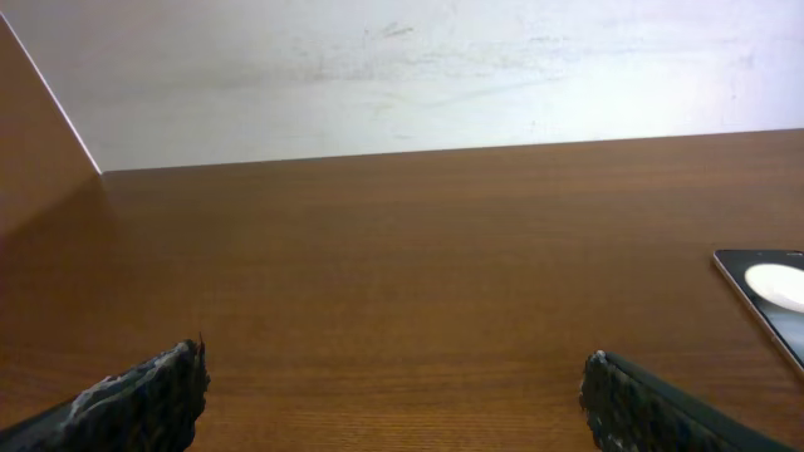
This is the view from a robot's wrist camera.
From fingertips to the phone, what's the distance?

approximately 38.5 centimeters

